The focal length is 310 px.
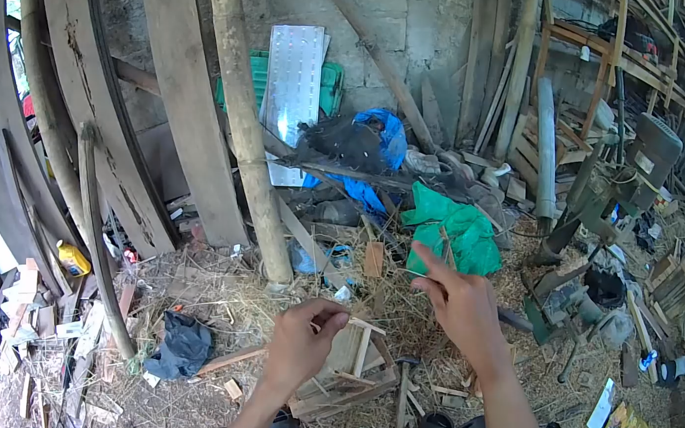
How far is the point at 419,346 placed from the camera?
0.816 m

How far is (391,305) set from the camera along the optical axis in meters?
0.880

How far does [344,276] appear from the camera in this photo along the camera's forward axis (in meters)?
0.953

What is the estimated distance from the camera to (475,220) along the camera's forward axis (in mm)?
949

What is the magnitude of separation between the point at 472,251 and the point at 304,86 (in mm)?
870

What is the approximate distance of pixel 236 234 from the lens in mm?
1115

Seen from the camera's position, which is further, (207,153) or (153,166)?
(153,166)

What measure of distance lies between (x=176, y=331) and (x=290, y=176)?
716 millimetres

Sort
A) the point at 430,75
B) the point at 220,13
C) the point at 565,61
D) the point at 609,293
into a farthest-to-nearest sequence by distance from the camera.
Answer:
the point at 565,61, the point at 430,75, the point at 609,293, the point at 220,13

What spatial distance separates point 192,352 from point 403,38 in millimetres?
1489

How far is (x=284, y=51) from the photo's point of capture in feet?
3.588

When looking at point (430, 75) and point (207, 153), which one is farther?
point (430, 75)

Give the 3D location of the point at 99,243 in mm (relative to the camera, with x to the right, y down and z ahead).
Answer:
(-752, 77, 719)

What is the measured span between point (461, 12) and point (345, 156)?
95.4cm

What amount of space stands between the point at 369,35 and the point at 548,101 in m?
0.888

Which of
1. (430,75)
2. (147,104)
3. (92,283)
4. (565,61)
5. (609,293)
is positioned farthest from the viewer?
(565,61)

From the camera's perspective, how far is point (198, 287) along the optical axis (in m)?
0.982

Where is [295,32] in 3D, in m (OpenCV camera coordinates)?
(-0.184, -0.747, 1.074)

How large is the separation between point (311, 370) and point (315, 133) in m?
0.877

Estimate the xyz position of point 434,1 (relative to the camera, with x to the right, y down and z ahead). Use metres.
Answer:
(0.425, -0.973, 1.087)

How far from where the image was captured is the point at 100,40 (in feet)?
1.977

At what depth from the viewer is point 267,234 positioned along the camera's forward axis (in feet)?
2.880

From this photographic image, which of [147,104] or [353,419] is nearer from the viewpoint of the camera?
[353,419]
